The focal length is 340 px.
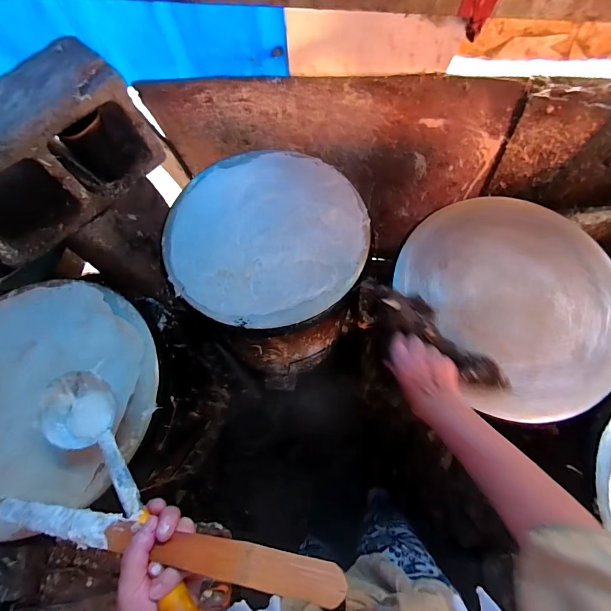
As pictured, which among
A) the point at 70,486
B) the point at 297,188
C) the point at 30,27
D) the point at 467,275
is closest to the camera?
the point at 70,486

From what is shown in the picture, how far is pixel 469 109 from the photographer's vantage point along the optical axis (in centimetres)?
71.4

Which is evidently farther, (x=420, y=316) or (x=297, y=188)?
(x=297, y=188)

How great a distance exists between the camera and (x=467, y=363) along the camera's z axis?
1.632ft

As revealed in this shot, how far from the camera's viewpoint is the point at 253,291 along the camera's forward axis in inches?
22.84

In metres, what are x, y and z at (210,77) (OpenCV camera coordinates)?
(-0.208, -0.498, 0.742)

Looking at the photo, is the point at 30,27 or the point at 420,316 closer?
the point at 420,316

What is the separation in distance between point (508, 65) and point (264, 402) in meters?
1.192

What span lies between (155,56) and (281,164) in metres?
0.388

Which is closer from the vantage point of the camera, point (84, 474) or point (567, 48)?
point (84, 474)

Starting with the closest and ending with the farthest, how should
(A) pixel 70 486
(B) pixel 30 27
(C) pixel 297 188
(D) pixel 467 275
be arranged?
(A) pixel 70 486 → (D) pixel 467 275 → (C) pixel 297 188 → (B) pixel 30 27

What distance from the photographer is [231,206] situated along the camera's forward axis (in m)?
0.624

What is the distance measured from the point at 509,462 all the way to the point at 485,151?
0.698 m

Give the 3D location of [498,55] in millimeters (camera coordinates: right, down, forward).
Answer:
(351, -456, 617)

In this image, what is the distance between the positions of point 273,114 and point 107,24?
1.177ft

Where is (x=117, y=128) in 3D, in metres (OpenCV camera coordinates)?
(-0.389, -0.367, 0.705)

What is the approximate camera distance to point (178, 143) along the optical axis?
37.46 inches

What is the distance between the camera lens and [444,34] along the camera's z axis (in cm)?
58.9

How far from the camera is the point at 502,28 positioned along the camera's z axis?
58.3 centimetres

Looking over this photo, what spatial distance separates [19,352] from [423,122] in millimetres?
887

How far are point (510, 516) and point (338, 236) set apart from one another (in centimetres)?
46.0

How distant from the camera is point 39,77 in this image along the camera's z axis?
1.955 ft

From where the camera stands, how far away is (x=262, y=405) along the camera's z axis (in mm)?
1319
